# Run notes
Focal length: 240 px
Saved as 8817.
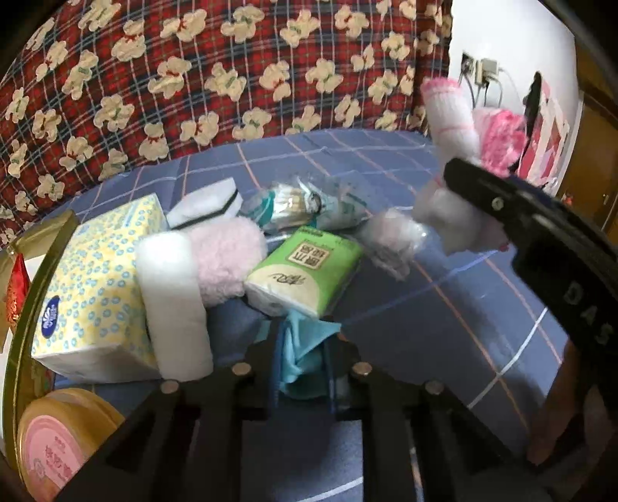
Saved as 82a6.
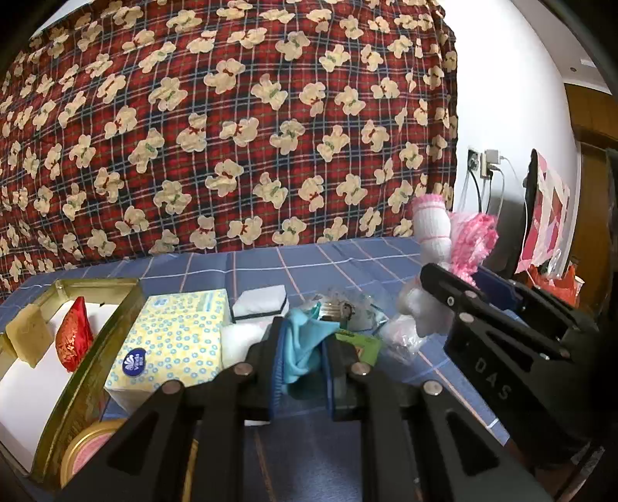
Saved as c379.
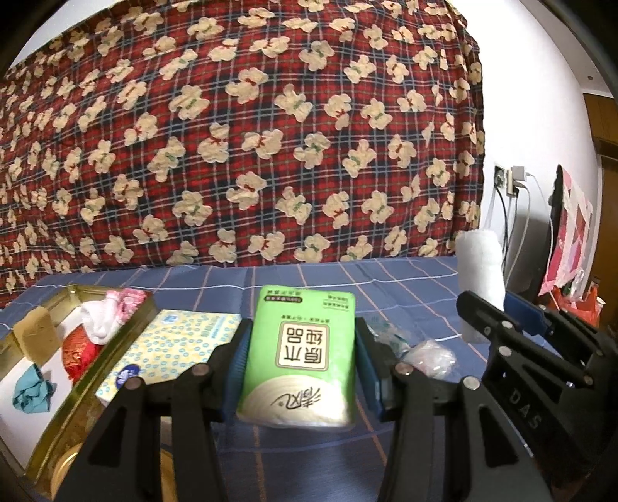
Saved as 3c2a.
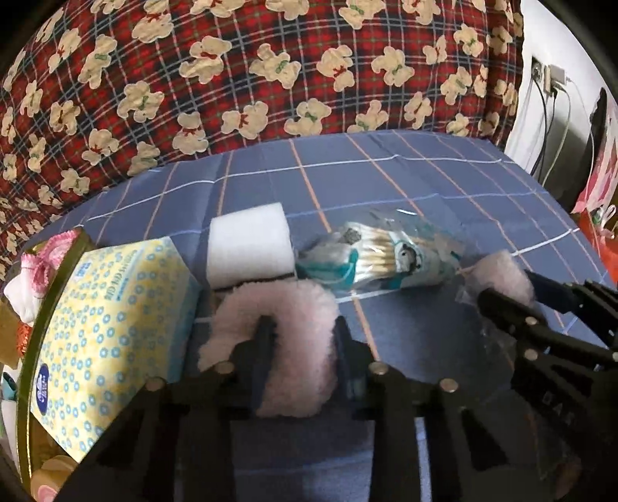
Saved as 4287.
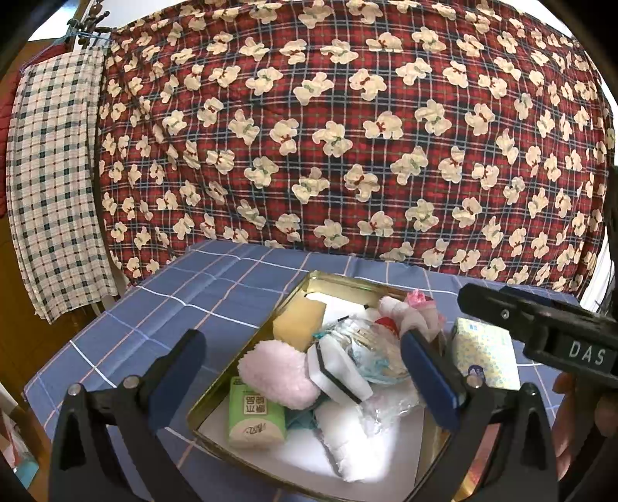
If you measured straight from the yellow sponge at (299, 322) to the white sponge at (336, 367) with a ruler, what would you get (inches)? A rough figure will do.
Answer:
roughly 3 inches
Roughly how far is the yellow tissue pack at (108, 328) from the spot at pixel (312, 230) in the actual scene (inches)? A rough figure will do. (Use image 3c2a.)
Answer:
roughly 6 inches
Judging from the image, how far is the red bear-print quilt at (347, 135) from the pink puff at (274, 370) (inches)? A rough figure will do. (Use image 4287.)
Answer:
roughly 16 inches
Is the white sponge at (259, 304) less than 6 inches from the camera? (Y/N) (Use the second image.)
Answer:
N
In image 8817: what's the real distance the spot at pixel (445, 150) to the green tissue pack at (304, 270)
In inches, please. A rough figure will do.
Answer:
roughly 4 inches
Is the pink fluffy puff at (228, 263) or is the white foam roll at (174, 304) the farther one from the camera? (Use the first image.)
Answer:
the pink fluffy puff
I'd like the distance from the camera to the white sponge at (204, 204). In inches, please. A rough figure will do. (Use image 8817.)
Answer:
roughly 7 inches
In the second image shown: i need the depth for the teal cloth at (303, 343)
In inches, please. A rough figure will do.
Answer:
roughly 4 inches
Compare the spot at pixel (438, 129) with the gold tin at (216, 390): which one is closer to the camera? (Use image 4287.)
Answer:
the gold tin at (216, 390)
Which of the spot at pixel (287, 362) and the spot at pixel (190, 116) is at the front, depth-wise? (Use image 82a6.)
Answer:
the spot at pixel (287, 362)
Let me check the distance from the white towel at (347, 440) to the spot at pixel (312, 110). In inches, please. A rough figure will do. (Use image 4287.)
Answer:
roughly 20 inches
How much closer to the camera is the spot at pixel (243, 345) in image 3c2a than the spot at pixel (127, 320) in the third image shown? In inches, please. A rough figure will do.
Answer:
4 inches
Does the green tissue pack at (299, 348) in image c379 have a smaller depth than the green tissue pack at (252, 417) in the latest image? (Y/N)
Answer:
Y
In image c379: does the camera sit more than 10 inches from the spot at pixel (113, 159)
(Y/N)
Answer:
Y
